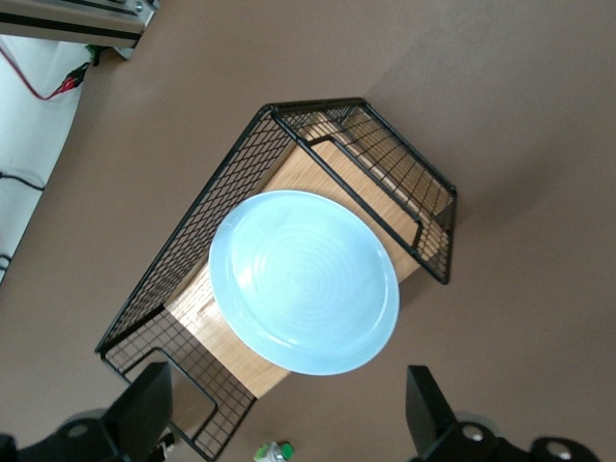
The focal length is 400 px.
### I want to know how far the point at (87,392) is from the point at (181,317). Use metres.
around 0.58 m

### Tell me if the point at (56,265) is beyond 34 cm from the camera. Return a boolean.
true

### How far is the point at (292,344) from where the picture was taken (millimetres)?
around 352 mm

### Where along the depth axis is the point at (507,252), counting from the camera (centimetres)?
around 45 cm

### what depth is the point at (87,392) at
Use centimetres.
around 84 cm

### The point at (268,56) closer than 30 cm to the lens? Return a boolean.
false

